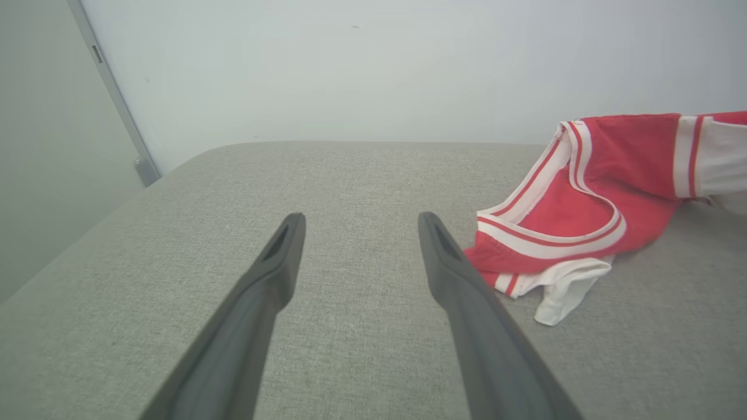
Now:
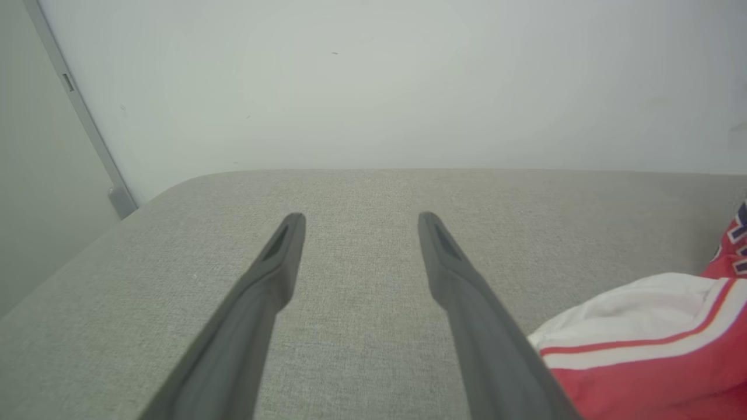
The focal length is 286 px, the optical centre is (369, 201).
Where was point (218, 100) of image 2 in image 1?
[240, 74]
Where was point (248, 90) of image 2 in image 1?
[269, 64]
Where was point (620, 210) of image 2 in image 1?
hidden
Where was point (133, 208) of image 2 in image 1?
[156, 177]
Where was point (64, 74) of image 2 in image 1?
[93, 46]
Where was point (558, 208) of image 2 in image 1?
hidden
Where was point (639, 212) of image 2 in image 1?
hidden
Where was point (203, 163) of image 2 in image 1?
[224, 136]
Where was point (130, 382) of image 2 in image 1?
[172, 311]
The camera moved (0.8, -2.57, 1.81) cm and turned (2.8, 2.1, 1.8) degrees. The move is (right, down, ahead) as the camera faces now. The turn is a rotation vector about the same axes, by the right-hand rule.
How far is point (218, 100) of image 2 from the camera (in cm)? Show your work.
Match in image 1: (240, 74)
Lens distortion: small
Without the rotation = (240, 74) rotated by (-2.8, -2.1, -1.8) degrees = (226, 93)
Disparity in x = 226 - 218 = 8 px, too small to triangulate
Estimated depth ~ 62.8 cm
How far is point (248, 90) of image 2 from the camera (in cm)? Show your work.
Match in image 1: (269, 64)
Lens distortion: small
Without the rotation = (269, 64) rotated by (-2.8, -2.1, -1.8) degrees = (255, 82)
Disparity in y = 82 - 90 = -8 px, too small to triangulate
Estimated depth ~ 61.2 cm
